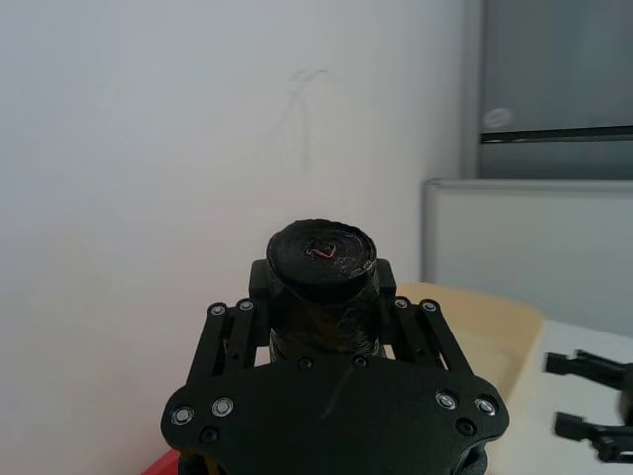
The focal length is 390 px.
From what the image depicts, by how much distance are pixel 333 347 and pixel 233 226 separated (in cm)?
32.2

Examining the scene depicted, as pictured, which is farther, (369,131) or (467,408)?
(369,131)

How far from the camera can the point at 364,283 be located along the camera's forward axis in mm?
151

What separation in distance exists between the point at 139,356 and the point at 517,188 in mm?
803

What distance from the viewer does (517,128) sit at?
1104 millimetres

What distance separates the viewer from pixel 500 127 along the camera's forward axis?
1.117m

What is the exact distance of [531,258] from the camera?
0.861 m

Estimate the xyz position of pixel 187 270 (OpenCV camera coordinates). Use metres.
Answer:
(-0.135, 0.033, 0.410)

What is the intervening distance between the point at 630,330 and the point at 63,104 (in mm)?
1027

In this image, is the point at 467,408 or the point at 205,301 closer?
the point at 467,408

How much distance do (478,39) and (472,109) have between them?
178 millimetres

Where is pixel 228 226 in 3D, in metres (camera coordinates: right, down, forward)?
(-0.100, -0.015, 0.449)

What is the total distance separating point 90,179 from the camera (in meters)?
0.332

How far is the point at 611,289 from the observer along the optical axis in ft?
2.603

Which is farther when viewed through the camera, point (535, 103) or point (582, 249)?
point (535, 103)

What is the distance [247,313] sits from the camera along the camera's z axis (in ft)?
0.506

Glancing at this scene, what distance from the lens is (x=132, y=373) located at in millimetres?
371

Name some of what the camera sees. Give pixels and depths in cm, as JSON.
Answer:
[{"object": "grey framed panel", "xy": [535, 256], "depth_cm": 85.5}]
